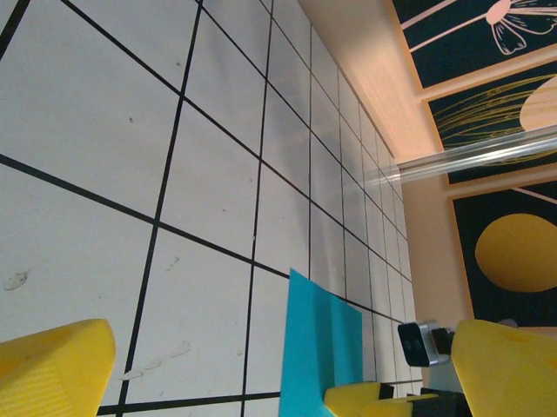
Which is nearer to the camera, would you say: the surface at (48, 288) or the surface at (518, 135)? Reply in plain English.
In the depth comparison of the surface at (48, 288) and the surface at (518, 135), the closer one is the surface at (48, 288).

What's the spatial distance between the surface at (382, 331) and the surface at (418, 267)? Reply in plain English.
The real-world distance between the surface at (382, 331) and the surface at (418, 267) is approximately 35.8 cm.

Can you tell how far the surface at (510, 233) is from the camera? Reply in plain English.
From the look of it, the surface at (510, 233) is 77.7 cm from the camera.

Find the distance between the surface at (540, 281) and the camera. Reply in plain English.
The distance from the camera to the surface at (540, 281) is 71.6 cm.

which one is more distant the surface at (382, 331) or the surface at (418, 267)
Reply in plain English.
Checking the surface at (382, 331) against the surface at (418, 267), the farther from the camera turns out to be the surface at (418, 267).

